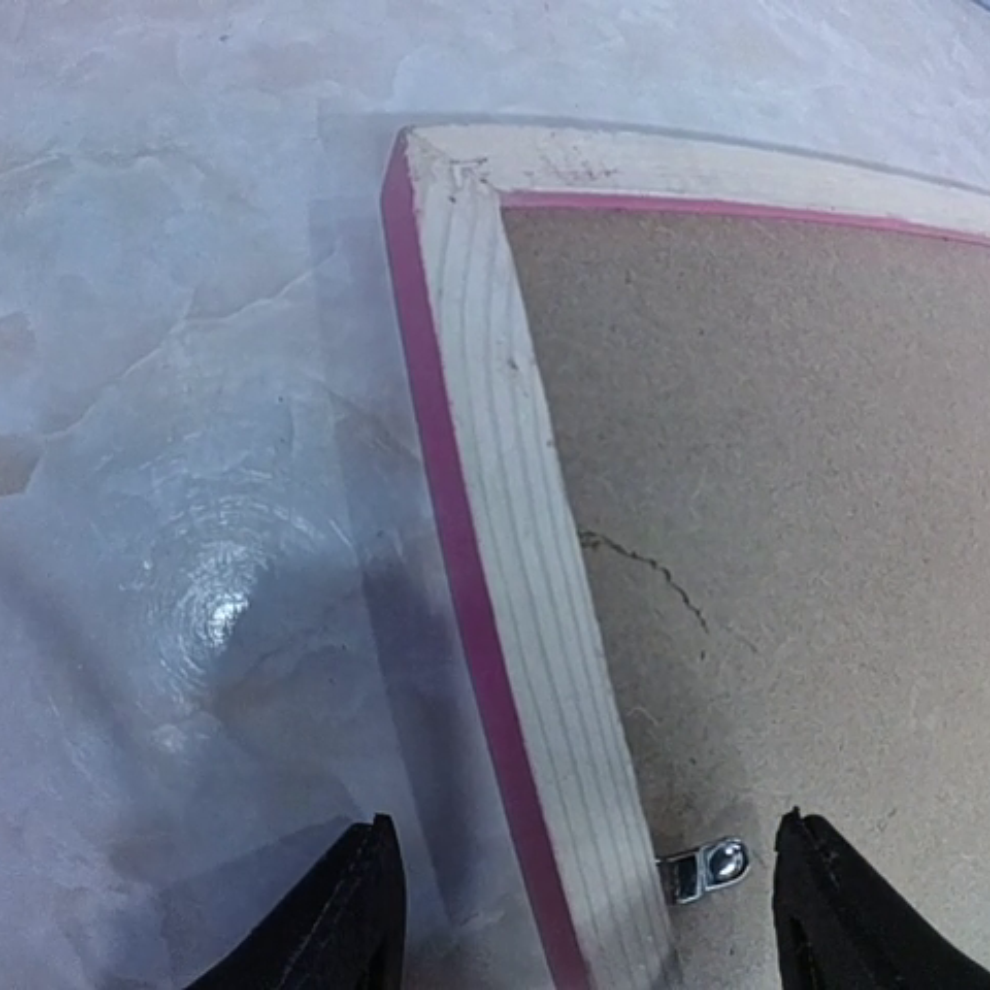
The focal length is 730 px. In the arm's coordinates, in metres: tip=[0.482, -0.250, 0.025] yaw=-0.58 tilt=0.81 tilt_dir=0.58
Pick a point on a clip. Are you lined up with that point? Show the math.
Clip: at (710, 867)
Going straight down, the gripper lands at: (585, 856)
Error right in the image ~ 0.025 m
Error up in the image ~ -0.007 m
Image right, in the arm's axes = (cos(yaw), sin(yaw)) = (cos(-0.58), sin(-0.58)) = (0.836, -0.548)
Image up, in the arm's axes = (-sin(yaw), cos(yaw)) = (0.548, 0.836)
Move = error right * image right + error up * image up = 0.025 * (0.836, -0.548) + (-0.007) * (0.548, 0.836) = (0.017, -0.020) m
Target = tip + move = (0.482, -0.250) + (0.017, -0.020) = (0.499, -0.270) m
Distance to move = sqrt(0.017**2 + (-0.020)**2) = 0.026 m
Lined up (within 0.02 m)? 0.026 >= 0.02, so no
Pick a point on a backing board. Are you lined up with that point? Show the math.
Backing board: at (885, 537)
Going straight down, the gripper lands at: (585, 856)
Error right in the image ~ 0.069 m
Error up in the image ~ 0.051 m
Image right, in the arm's axes = (cos(yaw), sin(yaw)) = (cos(-0.58), sin(-0.58)) = (0.836, -0.548)
Image up, in the arm's axes = (-sin(yaw), cos(yaw)) = (0.548, 0.836)
Move = error right * image right + error up * image up = 0.069 * (0.836, -0.548) + 0.051 * (0.548, 0.836) = (0.086, 0.005) m
Target = tip + move = (0.482, -0.250) + (0.086, 0.005) = (0.568, -0.245) m
Distance to move = sqrt(0.086**2 + 0.005**2) = 0.086 m
Lined up (within 0.02 m)? 0.086 >= 0.02, so no
